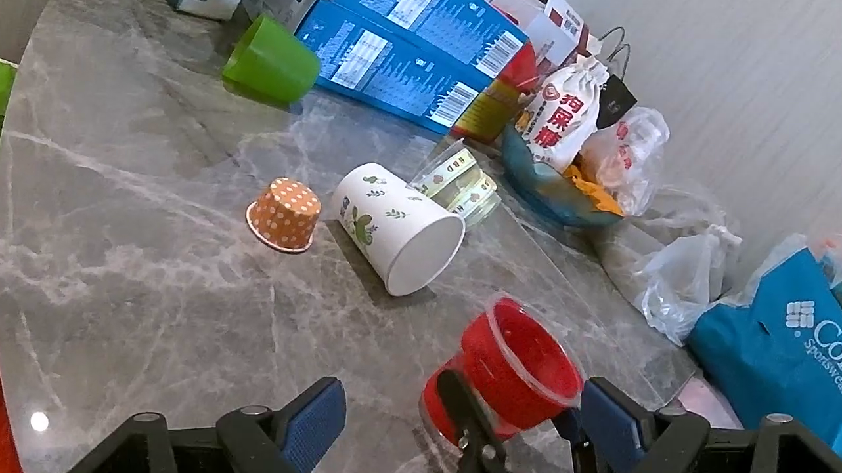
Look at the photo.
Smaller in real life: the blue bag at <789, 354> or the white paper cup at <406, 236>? The white paper cup.
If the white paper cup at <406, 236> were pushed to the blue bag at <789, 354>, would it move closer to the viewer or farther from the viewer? Farther.
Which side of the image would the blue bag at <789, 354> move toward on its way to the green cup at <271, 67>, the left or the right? Left.
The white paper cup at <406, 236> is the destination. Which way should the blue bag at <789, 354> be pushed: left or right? Left.
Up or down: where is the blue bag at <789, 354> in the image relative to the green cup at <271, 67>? Down.
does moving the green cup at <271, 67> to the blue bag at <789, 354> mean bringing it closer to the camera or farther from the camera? Farther.
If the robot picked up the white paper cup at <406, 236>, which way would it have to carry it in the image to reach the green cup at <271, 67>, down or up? Up.
